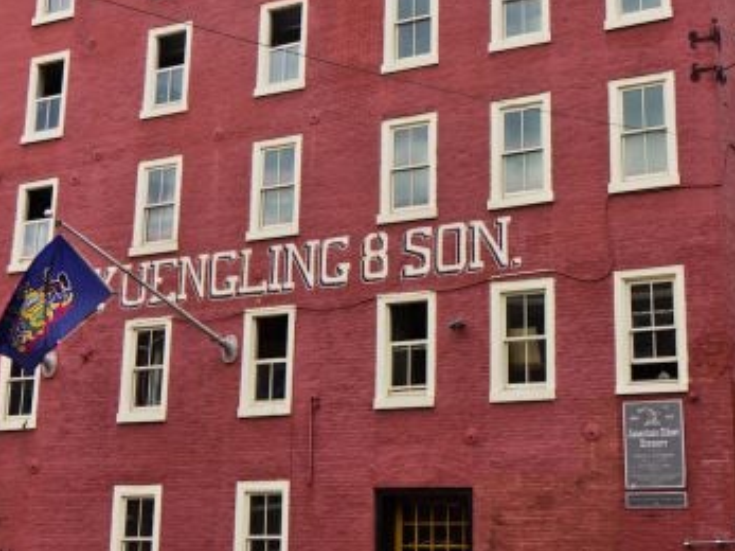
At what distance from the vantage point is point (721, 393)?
745 inches

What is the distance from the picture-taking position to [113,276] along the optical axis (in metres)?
26.3

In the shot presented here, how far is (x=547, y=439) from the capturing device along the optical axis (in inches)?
795

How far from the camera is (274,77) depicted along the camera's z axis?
82.4ft

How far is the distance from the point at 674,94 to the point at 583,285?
3.38m

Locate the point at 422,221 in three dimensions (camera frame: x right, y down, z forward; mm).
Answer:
(946, -927, 22443)

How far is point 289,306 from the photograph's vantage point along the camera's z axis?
23.6m

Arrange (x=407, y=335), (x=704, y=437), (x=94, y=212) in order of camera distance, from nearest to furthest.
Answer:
1. (x=704, y=437)
2. (x=407, y=335)
3. (x=94, y=212)

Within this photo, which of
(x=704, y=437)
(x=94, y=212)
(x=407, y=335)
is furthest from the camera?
(x=94, y=212)

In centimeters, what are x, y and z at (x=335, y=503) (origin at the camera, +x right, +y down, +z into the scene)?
(-50, 377, 2213)

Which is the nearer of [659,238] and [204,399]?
[659,238]

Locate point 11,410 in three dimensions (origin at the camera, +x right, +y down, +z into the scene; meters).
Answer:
(-6.89, 2.61, 26.85)

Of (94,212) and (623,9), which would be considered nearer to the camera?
(623,9)

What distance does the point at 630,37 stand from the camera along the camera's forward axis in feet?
68.8

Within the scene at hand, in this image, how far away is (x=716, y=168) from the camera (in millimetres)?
19700

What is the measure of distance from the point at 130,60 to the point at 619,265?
39.4ft

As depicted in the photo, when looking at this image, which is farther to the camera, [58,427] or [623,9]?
[58,427]

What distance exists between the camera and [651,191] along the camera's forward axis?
2011cm

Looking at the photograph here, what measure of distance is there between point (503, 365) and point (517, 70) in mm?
5062

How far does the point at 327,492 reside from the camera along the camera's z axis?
2227 centimetres

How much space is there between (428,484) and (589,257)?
448 cm

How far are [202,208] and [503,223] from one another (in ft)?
21.6

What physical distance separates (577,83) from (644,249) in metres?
3.19
